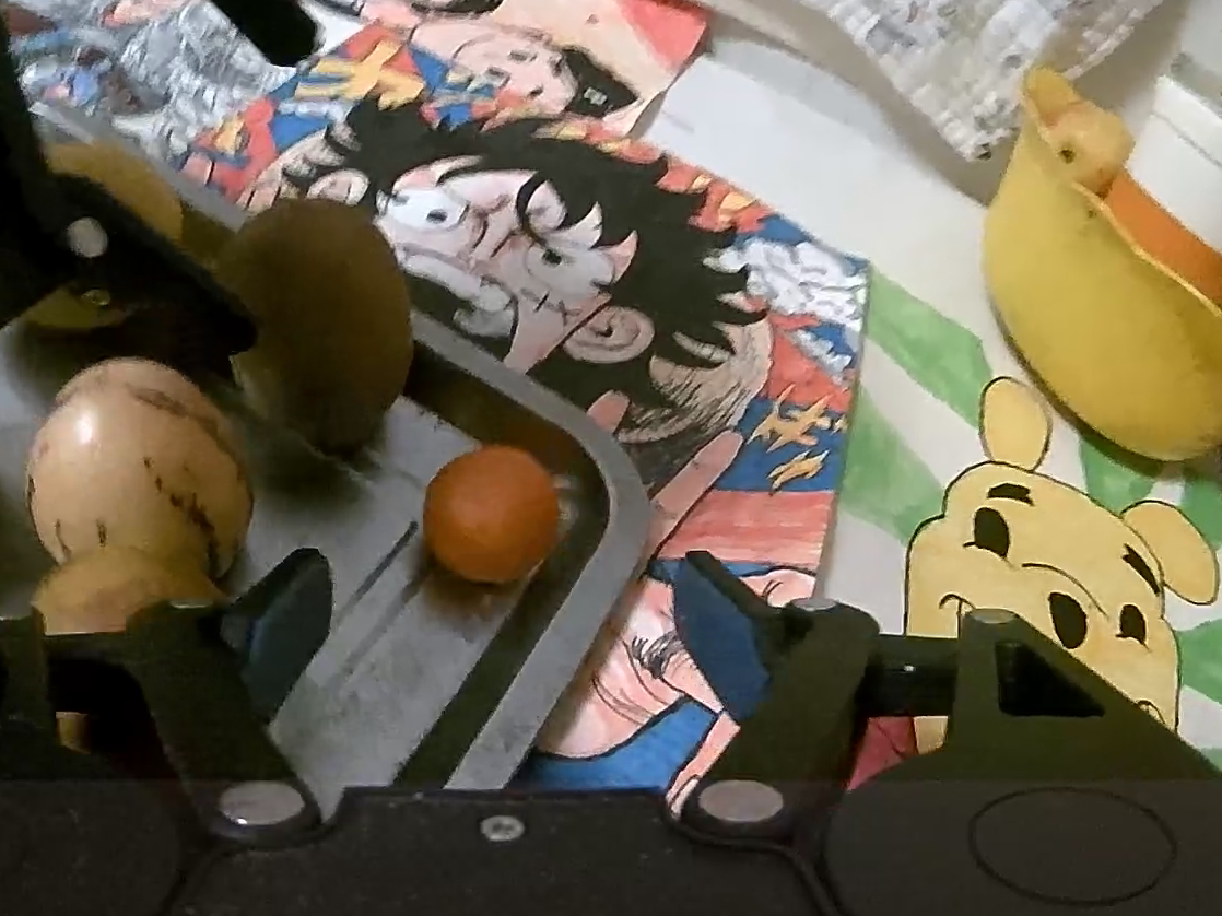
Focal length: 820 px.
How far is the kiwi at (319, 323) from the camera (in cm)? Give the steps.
True size ≈ 6.6 cm
Endpoints: (296, 199), (344, 451)
Size in the image = √((344 − 296)² + (451 − 199)²) = 257 px
Depth = focal length × true size ÷ size in the image = 820 × 6.6 ÷ 257 = 21.1 cm
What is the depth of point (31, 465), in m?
0.155
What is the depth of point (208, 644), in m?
0.084
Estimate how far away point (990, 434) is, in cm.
29.5
